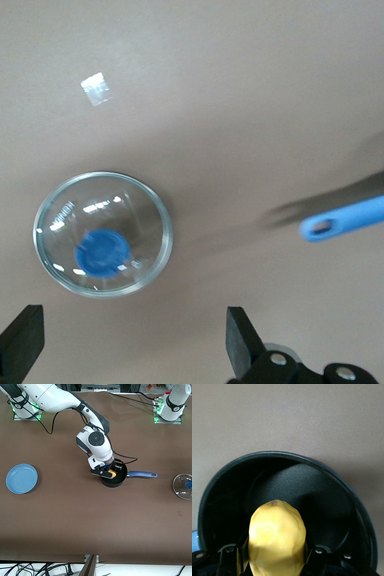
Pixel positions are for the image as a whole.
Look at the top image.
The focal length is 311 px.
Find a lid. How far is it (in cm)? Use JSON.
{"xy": [103, 233], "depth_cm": 37.2}
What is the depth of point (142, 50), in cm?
35.0
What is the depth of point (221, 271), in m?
0.44
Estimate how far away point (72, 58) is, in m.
0.35
